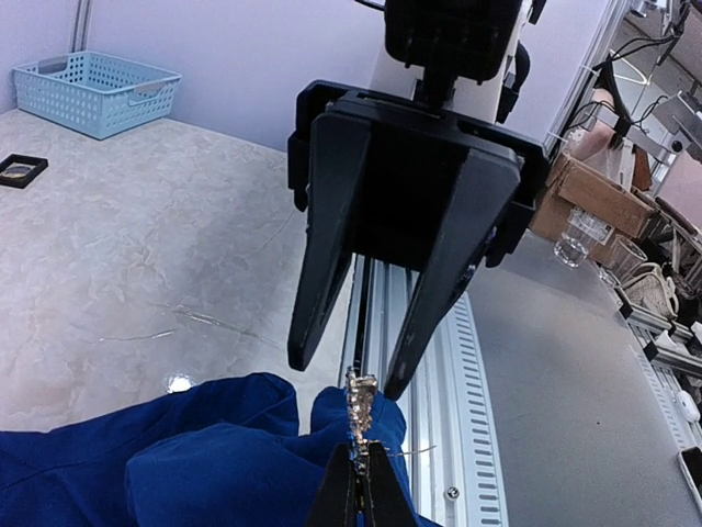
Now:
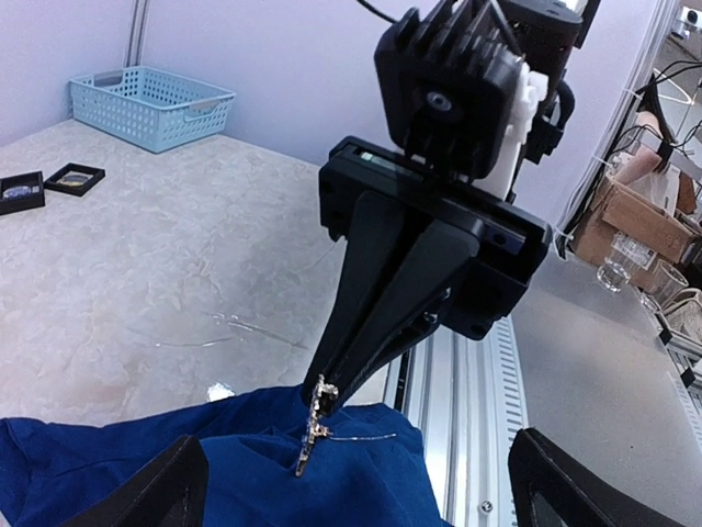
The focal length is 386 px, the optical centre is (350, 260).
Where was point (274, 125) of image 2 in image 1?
[222, 107]
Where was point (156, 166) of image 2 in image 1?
[100, 153]
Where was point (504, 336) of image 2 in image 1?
[461, 315]
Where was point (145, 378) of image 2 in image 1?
[90, 376]
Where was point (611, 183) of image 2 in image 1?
[567, 159]
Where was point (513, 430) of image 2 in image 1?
[476, 412]
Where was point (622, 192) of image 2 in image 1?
[578, 168]
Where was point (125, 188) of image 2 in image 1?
[68, 177]
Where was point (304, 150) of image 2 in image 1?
[252, 131]
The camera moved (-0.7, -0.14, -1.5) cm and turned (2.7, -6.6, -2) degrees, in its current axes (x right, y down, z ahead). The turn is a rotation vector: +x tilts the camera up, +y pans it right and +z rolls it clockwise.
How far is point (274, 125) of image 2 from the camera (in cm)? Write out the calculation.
In image 1: (222, 107)
Lens distortion: too large to triangulate
Depth ≈ 73.9 cm
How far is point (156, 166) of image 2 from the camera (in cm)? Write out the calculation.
In image 1: (100, 153)
Lens distortion: too large to triangulate
Depth ≈ 53.4 cm
